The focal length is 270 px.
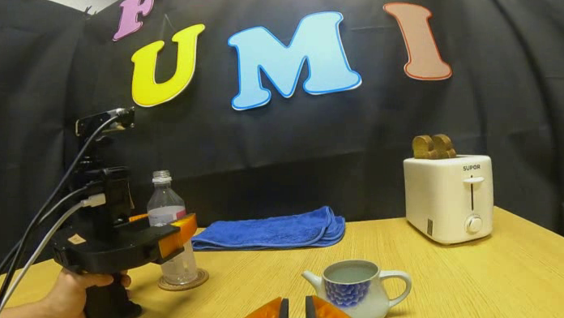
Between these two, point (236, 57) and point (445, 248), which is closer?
point (445, 248)

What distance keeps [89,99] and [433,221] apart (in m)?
1.17

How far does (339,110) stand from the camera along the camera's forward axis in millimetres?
627

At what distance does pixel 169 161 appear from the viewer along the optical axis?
736 millimetres

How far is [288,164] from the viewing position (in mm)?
652

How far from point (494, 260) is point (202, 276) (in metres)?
0.46

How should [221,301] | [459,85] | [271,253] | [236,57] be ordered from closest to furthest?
1. [221,301]
2. [271,253]
3. [459,85]
4. [236,57]

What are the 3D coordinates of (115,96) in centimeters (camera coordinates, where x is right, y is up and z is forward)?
(-60.5, 27.8, 78.4)

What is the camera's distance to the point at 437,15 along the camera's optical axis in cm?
58.1

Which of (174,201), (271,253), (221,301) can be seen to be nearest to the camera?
(221,301)

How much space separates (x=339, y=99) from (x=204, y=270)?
0.53 m

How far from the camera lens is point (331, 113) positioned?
24.81 inches

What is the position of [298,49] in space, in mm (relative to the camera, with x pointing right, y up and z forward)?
(42, 344, 663)

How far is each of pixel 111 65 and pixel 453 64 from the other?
1170 millimetres

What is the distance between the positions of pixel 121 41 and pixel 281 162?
885mm

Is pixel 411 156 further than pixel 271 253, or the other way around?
pixel 411 156

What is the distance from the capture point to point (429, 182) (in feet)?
1.27

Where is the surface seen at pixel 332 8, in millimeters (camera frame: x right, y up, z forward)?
(142, 524, 656)

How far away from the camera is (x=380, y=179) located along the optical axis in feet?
1.97

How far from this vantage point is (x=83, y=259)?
0.581 feet

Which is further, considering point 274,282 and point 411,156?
point 411,156

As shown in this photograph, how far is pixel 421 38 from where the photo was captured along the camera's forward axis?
0.59 meters

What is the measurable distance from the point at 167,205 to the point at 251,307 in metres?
0.19
